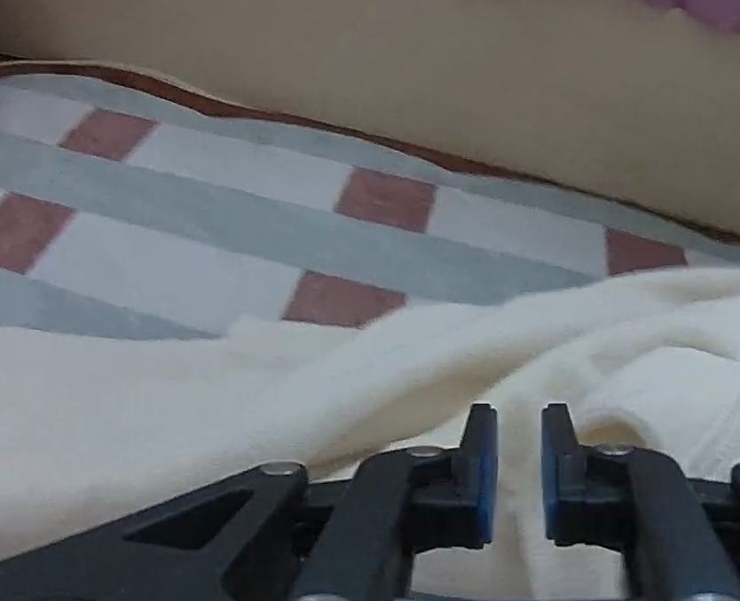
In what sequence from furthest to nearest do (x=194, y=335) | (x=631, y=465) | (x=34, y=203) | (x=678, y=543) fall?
(x=34, y=203), (x=194, y=335), (x=631, y=465), (x=678, y=543)

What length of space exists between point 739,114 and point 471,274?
0.802 feet

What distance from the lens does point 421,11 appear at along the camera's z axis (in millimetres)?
454

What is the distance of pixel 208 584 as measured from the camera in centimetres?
7.0

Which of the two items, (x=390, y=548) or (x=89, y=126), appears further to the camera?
(x=89, y=126)

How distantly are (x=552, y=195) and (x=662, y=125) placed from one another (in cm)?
10.5

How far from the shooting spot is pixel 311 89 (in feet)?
1.706

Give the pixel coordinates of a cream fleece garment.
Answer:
(327, 393)

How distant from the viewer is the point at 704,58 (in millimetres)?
417

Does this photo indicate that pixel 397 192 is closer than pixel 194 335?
No

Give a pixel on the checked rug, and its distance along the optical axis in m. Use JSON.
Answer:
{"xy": [106, 198], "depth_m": 0.475}

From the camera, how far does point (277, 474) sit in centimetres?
9.7

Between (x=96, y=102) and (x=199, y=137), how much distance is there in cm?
12.8

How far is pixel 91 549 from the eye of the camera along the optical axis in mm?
75

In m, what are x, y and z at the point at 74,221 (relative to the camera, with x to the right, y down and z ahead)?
(-0.220, -0.055, 0.454)

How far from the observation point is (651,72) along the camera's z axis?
0.438 meters

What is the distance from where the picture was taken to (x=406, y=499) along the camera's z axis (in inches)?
3.66

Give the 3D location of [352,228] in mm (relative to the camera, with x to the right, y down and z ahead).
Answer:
(-13, -51, 468)

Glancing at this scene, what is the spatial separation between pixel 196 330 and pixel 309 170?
182 millimetres
